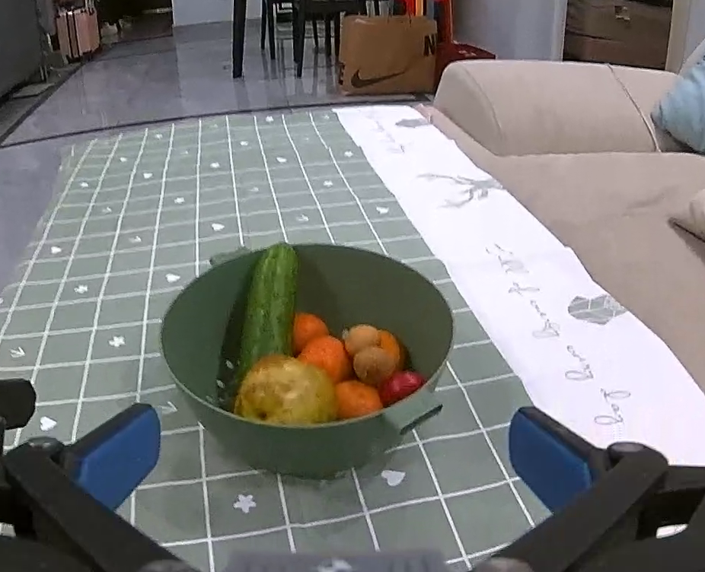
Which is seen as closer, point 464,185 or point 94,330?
point 94,330

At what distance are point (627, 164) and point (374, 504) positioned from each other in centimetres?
69.8

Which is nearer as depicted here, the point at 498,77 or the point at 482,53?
the point at 498,77

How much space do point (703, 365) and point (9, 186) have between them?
2120mm

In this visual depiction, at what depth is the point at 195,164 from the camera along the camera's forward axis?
2.640 feet

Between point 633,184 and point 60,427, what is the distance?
0.762 m

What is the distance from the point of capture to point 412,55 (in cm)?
249.4

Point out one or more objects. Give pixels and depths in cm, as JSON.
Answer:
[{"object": "big yellowish pear", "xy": [286, 391], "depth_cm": 31.7}, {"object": "white runner", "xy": [505, 258], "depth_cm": 58.9}, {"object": "checked green tablecloth", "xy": [132, 250], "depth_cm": 60.0}, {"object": "long cucumber", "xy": [271, 311], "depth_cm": 40.3}]

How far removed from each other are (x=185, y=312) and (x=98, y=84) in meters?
3.239

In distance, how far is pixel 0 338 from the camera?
46.7cm

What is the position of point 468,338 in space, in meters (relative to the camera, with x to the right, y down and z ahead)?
(0.099, 0.045, 0.480)

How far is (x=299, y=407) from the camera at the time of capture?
1.037 feet

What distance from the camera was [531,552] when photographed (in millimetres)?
62

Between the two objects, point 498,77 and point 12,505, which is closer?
point 12,505

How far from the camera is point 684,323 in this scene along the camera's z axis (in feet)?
1.597

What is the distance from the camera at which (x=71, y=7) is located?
398.7 centimetres

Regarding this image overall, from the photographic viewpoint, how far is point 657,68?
10.153ft

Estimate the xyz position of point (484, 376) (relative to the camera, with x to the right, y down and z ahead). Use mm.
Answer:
(105, 72, 441)
